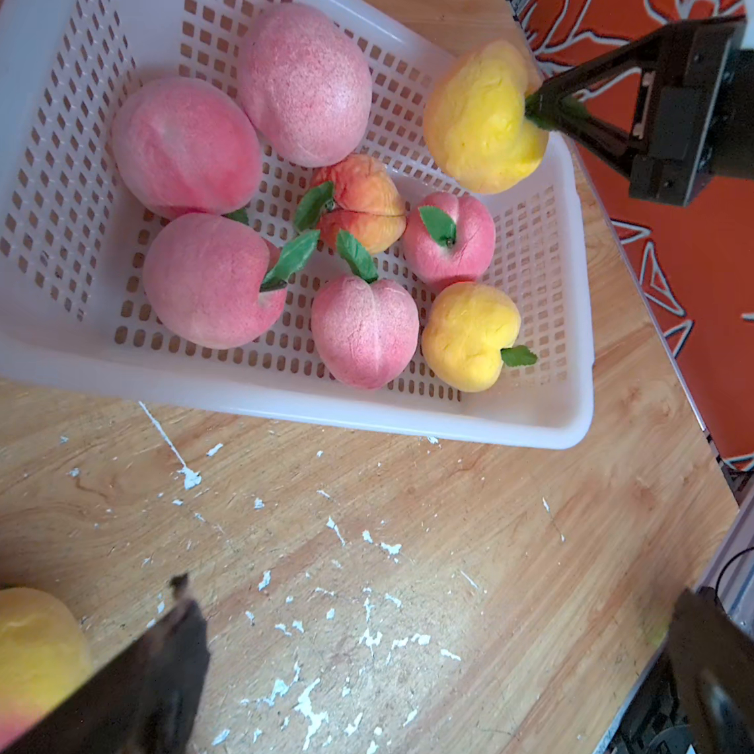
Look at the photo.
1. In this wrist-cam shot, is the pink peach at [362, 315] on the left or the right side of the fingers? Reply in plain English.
For alignment with the pink peach at [362, 315], the direction of travel is left.
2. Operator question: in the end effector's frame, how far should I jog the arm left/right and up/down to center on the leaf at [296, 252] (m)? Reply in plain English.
To center the leaf at [296, 252] on the tool axis, the gripper moves 0.077 m left and 0.027 m up.
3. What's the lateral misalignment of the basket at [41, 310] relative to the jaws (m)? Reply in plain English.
Centering the tool tip on the basket at [41, 310] calls for a sideways translation of 0.182 m left.
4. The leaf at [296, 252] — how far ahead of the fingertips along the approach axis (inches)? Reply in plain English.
In the pointing direction, the distance still to close between the jaws and the leaf at [296, 252] is 8.1 in.
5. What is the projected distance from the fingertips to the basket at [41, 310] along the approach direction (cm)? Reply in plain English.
Counting only the direction the gripper points, the basket at [41, 310] is ahead of the jaw tips by 13.8 cm.
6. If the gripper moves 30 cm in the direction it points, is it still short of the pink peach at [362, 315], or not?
no
